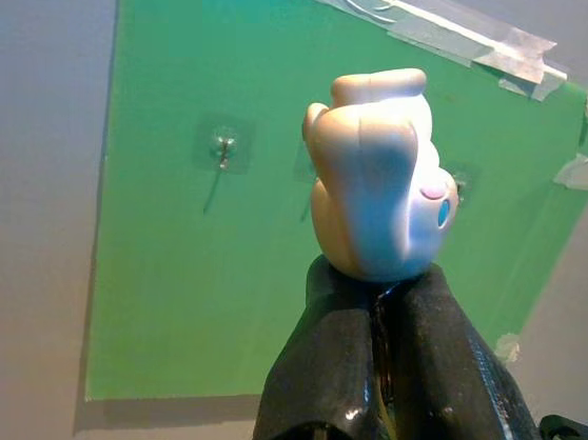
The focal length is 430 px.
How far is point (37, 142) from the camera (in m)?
0.327
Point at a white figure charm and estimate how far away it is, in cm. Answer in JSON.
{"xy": [385, 200], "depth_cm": 6.9}
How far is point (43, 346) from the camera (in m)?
0.417
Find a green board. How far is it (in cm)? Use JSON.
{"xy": [207, 250], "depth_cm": 41.3}
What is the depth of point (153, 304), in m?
0.419
